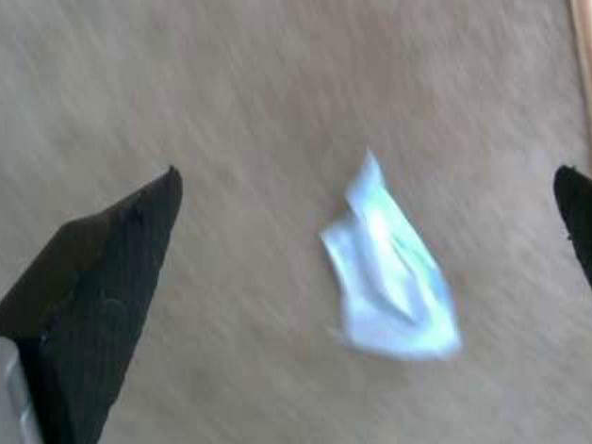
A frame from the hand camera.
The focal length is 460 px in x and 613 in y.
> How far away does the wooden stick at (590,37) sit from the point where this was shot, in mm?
The wooden stick at (590,37) sits 333 mm from the camera.
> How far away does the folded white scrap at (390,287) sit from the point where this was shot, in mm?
The folded white scrap at (390,287) sits 316 mm from the camera.
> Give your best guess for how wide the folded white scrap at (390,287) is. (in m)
Width-wise, the folded white scrap at (390,287) comes in at 0.07 m.
